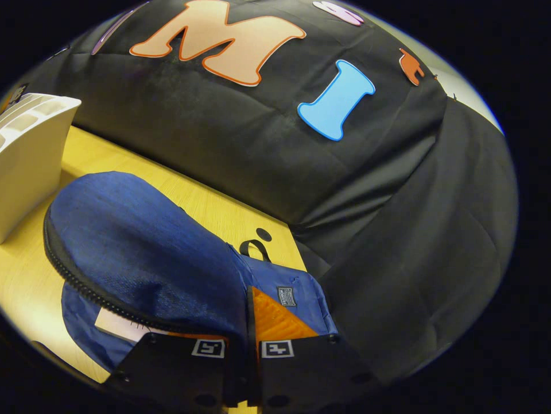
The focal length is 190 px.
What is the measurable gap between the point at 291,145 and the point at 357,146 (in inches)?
8.90

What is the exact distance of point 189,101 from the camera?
0.350m

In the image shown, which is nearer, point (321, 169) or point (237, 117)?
point (237, 117)

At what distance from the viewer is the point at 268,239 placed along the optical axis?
0.513m

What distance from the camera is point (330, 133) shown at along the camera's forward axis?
47.5 centimetres

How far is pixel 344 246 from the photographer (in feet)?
2.523

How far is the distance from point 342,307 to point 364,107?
86.2cm

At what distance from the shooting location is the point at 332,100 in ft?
1.364

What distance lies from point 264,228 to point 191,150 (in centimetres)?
33.1

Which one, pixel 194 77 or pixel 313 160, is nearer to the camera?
pixel 194 77

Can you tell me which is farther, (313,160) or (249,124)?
(313,160)

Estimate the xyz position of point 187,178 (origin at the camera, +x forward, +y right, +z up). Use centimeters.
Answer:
(47.8, -25.0, 9.5)

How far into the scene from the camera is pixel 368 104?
1.428 ft

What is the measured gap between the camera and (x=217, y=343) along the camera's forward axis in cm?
6.6

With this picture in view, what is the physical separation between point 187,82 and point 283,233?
0.584 m

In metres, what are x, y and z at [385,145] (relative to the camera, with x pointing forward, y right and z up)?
(0.535, 0.405, 0.244)

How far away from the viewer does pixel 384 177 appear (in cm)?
61.5
